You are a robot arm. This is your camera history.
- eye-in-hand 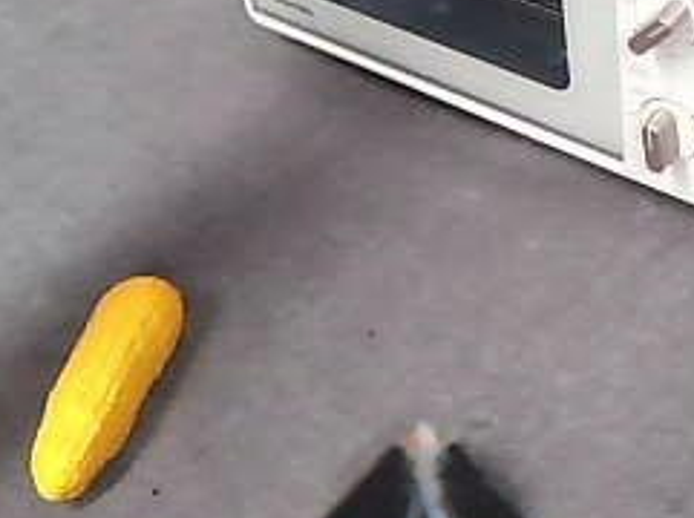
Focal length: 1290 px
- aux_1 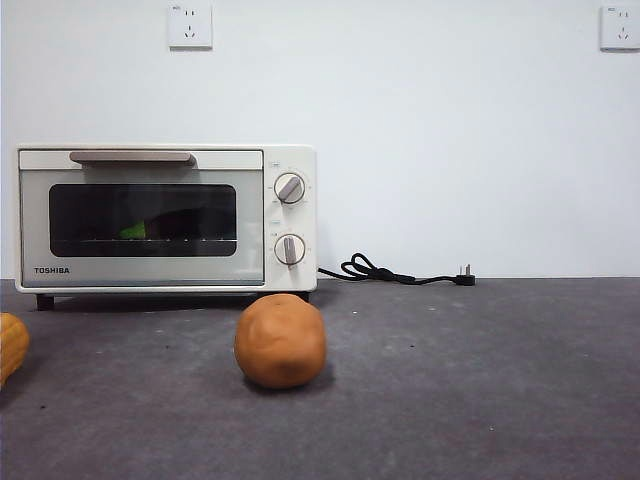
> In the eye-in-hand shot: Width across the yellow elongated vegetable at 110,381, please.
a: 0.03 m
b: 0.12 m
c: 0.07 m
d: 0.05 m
d
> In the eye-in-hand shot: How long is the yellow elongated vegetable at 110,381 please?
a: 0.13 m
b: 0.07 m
a
